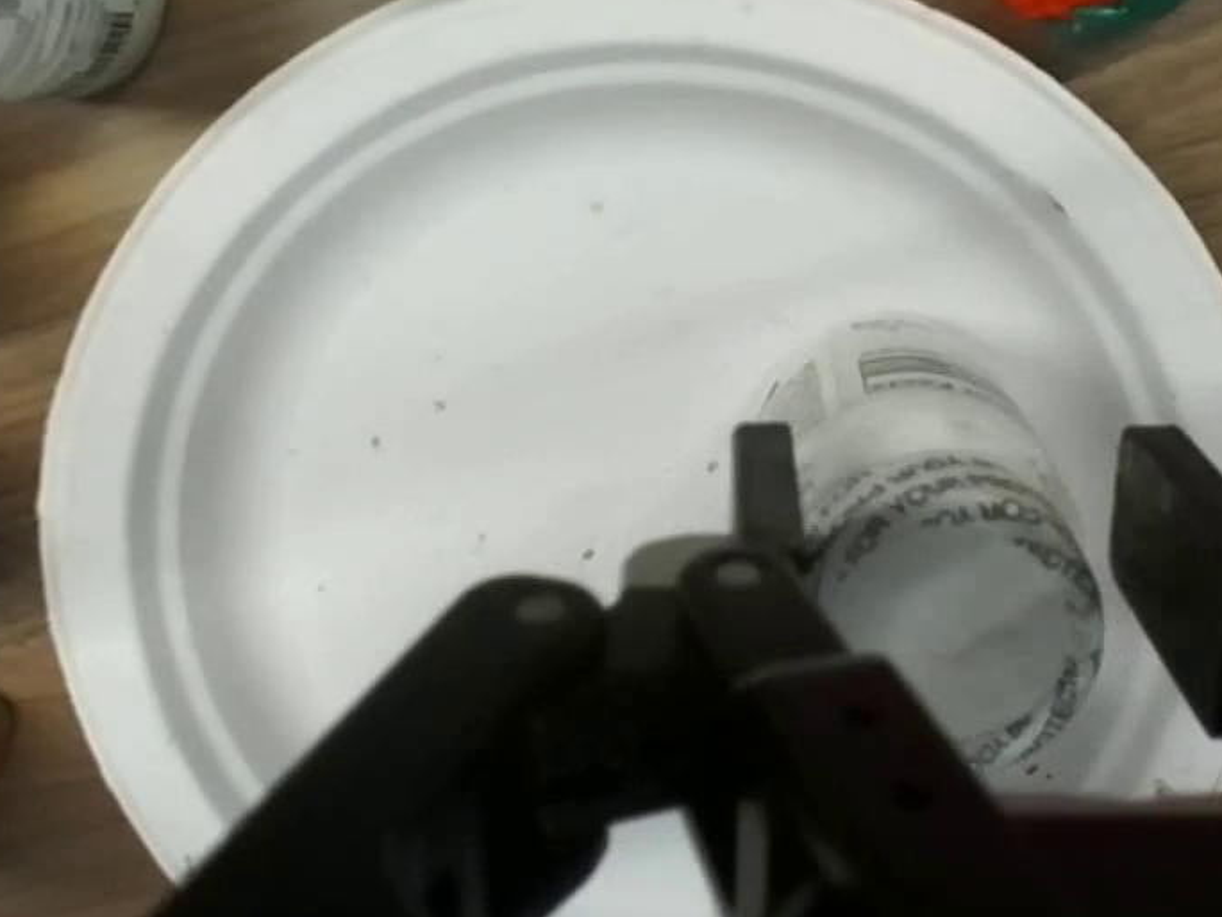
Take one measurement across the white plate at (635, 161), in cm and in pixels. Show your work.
True size ≈ 19.8 cm
Edge pixels: (41, 513), (1141, 166)
Size in the image = sqrt((1141 - 41)^2 + (513 - 166)^2) = 1153 px
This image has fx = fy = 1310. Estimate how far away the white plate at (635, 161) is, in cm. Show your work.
Depth = focal length * true size / size in the image = 1310 * 19.8 / 1153 = 22.5 cm
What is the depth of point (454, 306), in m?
0.240
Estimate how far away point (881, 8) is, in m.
0.208
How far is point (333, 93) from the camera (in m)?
0.215
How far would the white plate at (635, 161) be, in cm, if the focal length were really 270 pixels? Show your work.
Depth = focal length * true size / size in the image = 270 * 19.8 / 1153 = 4.6 cm
